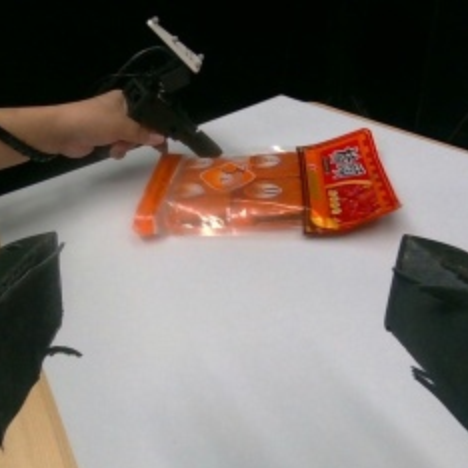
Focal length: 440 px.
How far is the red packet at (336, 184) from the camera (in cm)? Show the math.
Actual size ≈ 8.5 cm
Opposite edges: (304, 194), (383, 172)
Size in the image = √((383 − 304)² + (194 − 172)²) = 82 px
Distance from the camera = focal length × actual size ÷ size in the image = 440 × 8.5 ÷ 82 = 45.6 cm
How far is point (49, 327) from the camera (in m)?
0.09
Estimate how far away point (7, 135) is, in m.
0.45
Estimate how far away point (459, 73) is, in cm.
135.8
